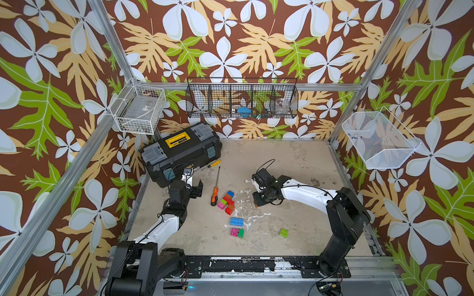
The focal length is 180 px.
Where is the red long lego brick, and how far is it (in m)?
(229, 201), 0.923 m
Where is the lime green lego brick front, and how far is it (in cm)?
(284, 233), 83.7 cm
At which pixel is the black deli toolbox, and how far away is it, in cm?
(171, 157), 90.3 cm
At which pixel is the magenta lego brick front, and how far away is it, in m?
(234, 232), 0.835 m
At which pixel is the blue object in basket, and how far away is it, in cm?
(244, 112), 96.2 cm
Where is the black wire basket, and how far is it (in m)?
(242, 98), 1.018 m
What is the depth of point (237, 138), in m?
1.28
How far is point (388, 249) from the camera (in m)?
0.80
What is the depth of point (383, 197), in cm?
83.1
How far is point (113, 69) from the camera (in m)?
0.81
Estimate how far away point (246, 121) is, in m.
1.15
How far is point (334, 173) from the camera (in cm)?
106.9
